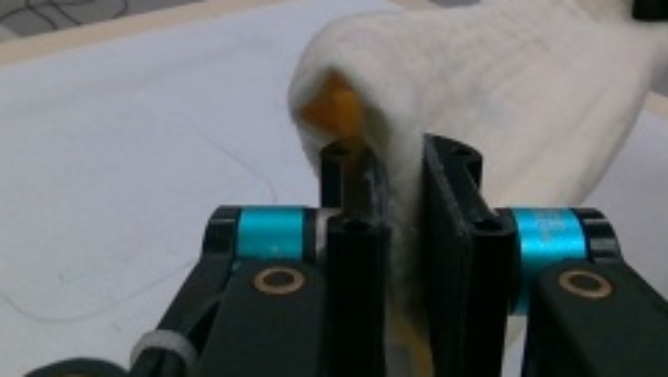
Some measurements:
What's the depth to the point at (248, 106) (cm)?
41.4

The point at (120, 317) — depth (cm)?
25.7

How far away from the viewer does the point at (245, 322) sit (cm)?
6.4

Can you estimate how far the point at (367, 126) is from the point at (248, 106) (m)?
0.313

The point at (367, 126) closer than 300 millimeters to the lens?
yes

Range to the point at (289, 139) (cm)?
38.7

